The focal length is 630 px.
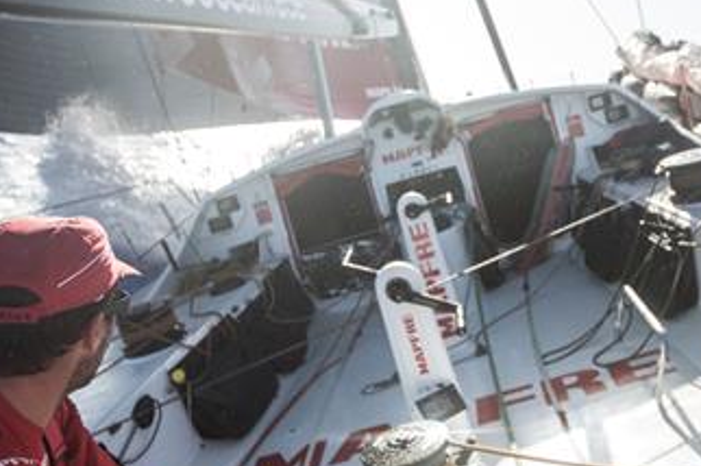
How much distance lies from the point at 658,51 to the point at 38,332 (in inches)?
335

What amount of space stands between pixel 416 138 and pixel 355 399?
2.92 meters

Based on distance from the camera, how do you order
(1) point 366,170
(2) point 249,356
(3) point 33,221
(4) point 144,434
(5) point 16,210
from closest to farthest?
(3) point 33,221 → (4) point 144,434 → (2) point 249,356 → (1) point 366,170 → (5) point 16,210

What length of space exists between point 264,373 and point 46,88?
18.8 feet

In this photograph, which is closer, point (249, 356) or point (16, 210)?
point (249, 356)

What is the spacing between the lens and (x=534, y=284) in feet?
20.1

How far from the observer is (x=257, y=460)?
437 cm

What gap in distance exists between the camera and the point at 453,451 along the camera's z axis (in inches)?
68.4

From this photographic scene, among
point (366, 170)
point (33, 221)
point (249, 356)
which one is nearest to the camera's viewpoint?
point (33, 221)

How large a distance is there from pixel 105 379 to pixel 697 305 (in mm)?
4202

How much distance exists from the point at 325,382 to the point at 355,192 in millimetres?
2553

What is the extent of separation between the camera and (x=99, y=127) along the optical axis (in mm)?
10247

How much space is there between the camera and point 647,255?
4621 millimetres

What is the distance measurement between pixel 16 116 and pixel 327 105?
3.79 m

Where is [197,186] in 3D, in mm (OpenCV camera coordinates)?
(-2103, -693, 10155)

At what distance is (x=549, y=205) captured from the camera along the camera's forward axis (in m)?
6.60

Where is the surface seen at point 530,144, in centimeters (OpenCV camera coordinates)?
(214, -101, 695)

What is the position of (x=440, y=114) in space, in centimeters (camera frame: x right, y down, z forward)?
(103, -124, 652)

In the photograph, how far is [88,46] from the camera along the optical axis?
9171mm

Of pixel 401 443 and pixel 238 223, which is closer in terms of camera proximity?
pixel 401 443

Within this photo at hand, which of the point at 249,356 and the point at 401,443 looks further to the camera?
the point at 249,356

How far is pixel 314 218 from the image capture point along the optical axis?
735 centimetres

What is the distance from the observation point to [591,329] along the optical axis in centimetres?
455
